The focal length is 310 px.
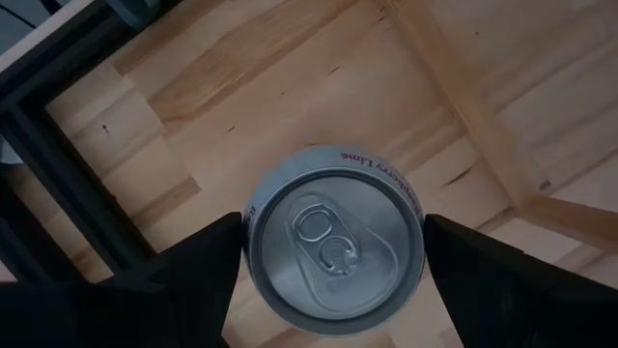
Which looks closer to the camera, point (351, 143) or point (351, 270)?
point (351, 270)

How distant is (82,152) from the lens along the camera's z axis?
0.677 ft

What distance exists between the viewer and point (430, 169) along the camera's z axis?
0.676 feet

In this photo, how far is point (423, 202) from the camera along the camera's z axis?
0.209 meters

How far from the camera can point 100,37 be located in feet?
0.621

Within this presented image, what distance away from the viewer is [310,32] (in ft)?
0.643

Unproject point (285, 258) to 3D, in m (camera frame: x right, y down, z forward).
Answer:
(-0.008, 0.026, 0.098)

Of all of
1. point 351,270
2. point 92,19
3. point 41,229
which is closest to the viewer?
point 351,270

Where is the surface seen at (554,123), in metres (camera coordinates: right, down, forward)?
(0.159, -0.035, 0.202)

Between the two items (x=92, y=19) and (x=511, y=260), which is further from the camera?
(x=92, y=19)

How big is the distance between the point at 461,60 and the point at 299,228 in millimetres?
168

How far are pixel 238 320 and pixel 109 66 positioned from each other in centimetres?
19.0

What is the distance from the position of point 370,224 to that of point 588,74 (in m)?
0.206

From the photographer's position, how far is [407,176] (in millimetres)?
207

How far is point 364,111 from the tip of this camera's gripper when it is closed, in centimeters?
11.3

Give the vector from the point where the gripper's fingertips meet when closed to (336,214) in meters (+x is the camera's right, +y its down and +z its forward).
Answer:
(-0.002, -0.008, -0.015)

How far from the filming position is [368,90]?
0.200m

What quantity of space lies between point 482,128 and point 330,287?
0.162 metres

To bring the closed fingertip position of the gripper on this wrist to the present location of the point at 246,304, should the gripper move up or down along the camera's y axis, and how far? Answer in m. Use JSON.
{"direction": "down", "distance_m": 0.070}

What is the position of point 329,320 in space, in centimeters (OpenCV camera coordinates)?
(0.6, 4.6, 10.0)

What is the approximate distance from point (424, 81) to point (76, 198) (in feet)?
0.763

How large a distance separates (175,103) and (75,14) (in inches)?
2.98

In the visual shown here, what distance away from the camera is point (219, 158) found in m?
0.206

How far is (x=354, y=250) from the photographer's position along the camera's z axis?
0.097m

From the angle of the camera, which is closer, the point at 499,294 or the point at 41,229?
the point at 499,294

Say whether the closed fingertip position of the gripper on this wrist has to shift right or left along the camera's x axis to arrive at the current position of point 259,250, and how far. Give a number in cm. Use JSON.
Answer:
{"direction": "left", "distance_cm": 2.6}

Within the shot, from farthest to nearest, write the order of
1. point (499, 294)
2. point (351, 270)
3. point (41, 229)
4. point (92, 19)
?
point (41, 229), point (92, 19), point (351, 270), point (499, 294)
